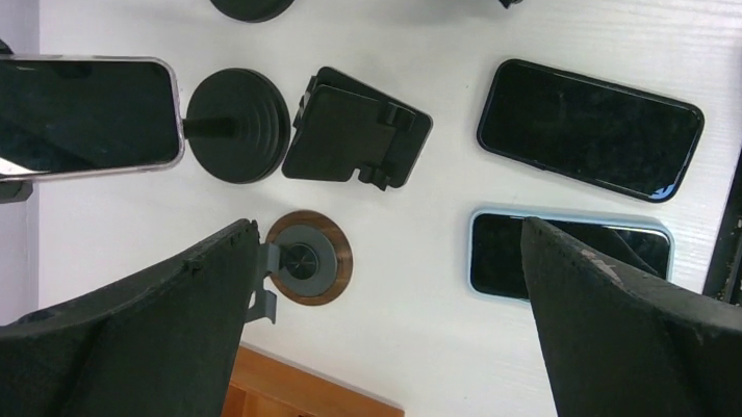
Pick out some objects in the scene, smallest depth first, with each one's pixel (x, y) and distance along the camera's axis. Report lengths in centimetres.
1. black phone stand: [343, 125], 31.9 cm
2. black smartphone: [641, 145], 32.6 cm
3. black smartphone: [495, 268], 37.0 cm
4. black phone stand: [236, 126], 42.5 cm

